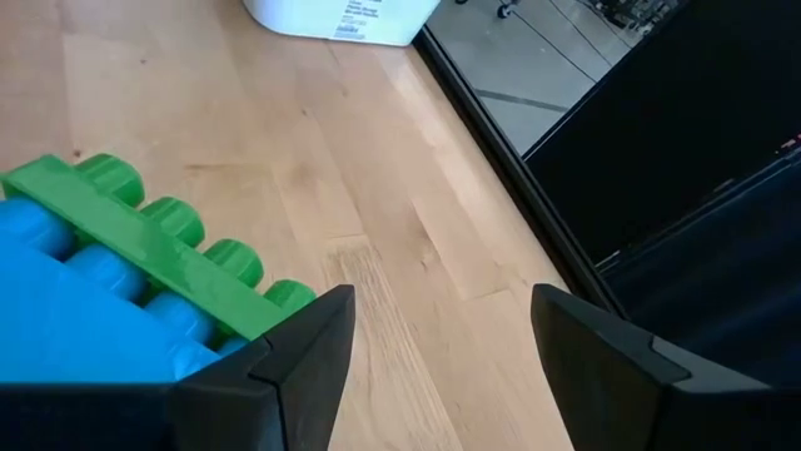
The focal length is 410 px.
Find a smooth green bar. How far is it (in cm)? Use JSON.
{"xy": [45, 179], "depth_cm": 14.9}
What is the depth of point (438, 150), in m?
0.348
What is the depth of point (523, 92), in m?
2.811
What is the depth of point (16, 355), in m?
0.118
